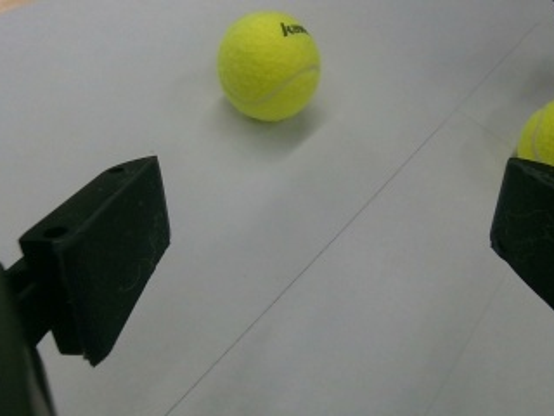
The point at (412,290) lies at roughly 208 mm from the camera.
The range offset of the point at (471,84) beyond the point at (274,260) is 99 mm.
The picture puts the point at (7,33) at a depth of 290 mm.
